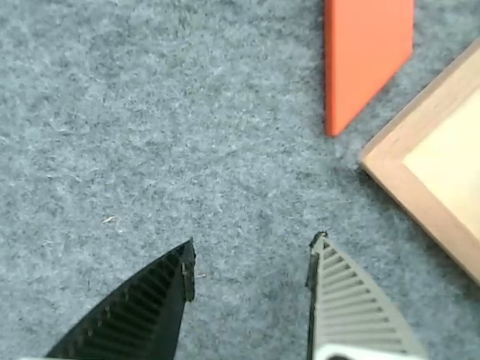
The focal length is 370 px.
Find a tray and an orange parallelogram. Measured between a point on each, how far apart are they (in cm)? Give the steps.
Tray: at (413, 140), depth ≈ 12.3 cm
Orange parallelogram: at (364, 47), depth ≈ 11.7 cm
Gap across the image ≈ 3.3 cm
Depth gap = 12.3 − 11.7 = 0.6 cm
Distance = √(gap across the image² + depth gap²) = √(3.3² + 0.6²) = 3.4 cm
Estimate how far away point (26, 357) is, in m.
0.159
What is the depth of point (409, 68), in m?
0.127
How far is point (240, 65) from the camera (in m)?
0.129
